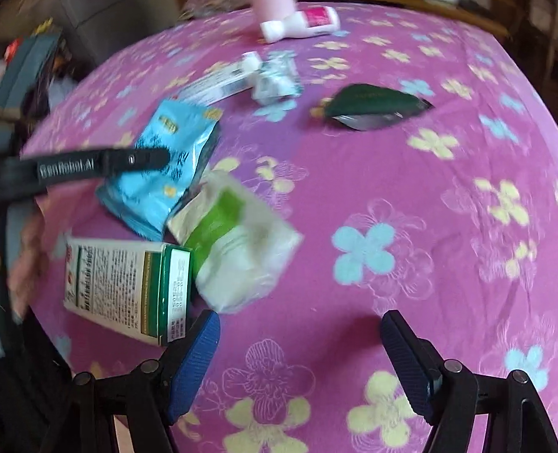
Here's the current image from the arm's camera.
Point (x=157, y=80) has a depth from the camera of 35.3cm.
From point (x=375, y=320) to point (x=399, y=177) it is 9.5cm.
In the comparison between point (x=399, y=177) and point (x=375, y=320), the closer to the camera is point (x=375, y=320).
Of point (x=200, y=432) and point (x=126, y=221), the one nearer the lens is point (x=200, y=432).
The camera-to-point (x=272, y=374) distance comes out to 11.2cm.
